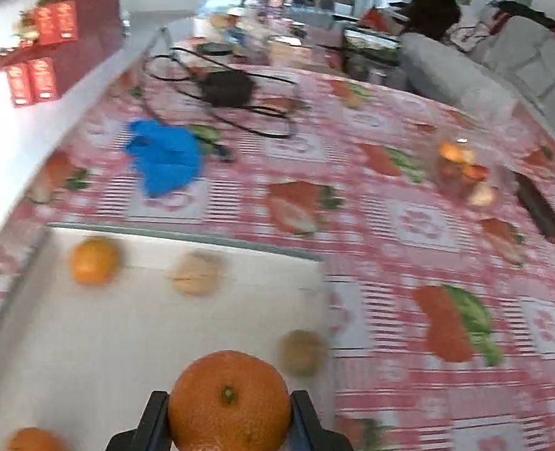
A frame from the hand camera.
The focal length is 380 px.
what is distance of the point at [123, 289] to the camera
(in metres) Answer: 0.250 metres
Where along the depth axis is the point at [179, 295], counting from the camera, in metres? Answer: 0.254 metres
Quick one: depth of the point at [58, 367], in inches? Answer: 7.6 inches
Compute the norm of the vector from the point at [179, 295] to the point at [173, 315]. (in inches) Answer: 0.7 inches
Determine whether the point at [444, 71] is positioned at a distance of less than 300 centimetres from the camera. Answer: yes
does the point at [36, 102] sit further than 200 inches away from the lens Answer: no
